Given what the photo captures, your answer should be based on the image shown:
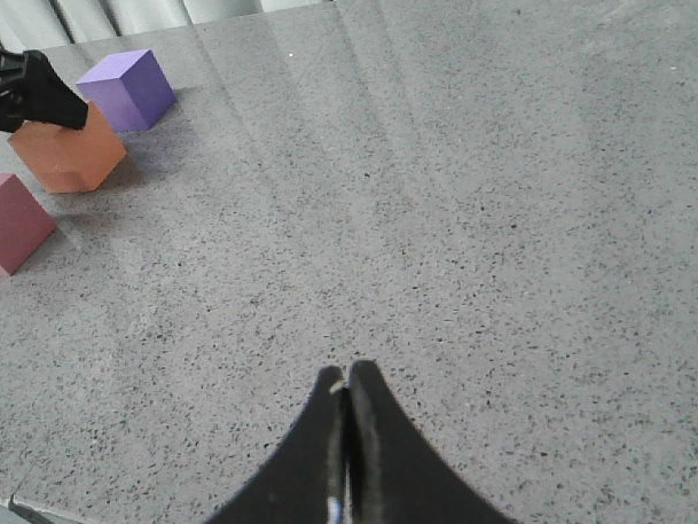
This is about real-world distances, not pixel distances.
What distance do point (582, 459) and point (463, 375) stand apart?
0.212 feet

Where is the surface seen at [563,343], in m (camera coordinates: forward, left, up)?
(0.280, -0.105, -0.040)

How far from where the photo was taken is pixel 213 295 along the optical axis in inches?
14.82

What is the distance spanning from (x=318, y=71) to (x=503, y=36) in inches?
7.23

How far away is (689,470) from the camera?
0.23 meters

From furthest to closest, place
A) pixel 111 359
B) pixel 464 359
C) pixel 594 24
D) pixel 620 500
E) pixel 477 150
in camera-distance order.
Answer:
pixel 594 24, pixel 477 150, pixel 111 359, pixel 464 359, pixel 620 500

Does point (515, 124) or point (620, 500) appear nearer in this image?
point (620, 500)

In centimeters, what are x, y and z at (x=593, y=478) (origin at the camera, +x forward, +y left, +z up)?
(23.3, -9.9, -8.8)

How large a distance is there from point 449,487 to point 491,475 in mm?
191

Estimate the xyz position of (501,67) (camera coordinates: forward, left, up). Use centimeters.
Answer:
(48.4, -13.0, 16.7)

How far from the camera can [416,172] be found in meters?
0.41

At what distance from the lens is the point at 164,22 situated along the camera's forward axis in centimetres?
82.2

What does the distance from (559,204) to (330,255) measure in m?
0.15

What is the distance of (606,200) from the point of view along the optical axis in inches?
13.39

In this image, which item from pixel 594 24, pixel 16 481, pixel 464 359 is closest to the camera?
pixel 464 359

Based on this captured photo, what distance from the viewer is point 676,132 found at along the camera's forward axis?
0.36m

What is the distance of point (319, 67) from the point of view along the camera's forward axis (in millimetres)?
586

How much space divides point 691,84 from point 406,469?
424 mm

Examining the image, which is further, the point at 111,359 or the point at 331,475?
the point at 111,359

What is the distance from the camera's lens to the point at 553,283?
0.31 meters

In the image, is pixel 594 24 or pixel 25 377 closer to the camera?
pixel 25 377

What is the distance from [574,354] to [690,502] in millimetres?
76

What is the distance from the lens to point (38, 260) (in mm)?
463
